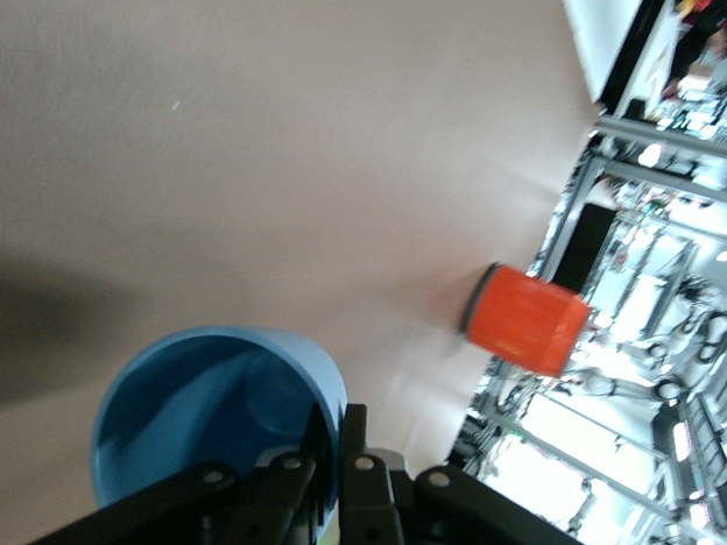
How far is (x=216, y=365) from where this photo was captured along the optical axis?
19.8cm

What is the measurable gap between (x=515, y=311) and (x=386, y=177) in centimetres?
49.7

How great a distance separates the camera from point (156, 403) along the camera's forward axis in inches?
6.70

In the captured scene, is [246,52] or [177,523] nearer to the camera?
[177,523]

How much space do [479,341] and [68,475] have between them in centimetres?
74.5

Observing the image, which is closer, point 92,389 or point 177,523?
point 177,523

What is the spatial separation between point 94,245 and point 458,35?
1.267 feet

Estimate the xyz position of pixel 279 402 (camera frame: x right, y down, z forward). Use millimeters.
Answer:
(-42, 65, 226)

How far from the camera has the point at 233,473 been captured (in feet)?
0.380

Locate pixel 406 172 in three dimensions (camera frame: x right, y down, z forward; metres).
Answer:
(0.044, -0.102, 0.463)

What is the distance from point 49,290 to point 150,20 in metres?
0.135

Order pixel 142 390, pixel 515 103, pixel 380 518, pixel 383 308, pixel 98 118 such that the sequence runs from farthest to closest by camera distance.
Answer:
pixel 515 103
pixel 383 308
pixel 98 118
pixel 142 390
pixel 380 518

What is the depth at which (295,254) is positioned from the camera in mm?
361

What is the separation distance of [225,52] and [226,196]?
0.081 meters

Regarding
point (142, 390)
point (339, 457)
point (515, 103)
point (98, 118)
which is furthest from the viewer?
point (515, 103)

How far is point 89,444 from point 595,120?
1243 mm

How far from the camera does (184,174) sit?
0.251 metres

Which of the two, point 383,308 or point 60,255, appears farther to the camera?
point 383,308

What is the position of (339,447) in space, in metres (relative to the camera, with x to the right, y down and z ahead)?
(-0.007, 0.052, 0.133)

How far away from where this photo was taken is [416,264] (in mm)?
579

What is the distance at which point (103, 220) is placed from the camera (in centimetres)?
22.3

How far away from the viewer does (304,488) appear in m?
0.110

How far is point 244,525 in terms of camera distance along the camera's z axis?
9.0cm
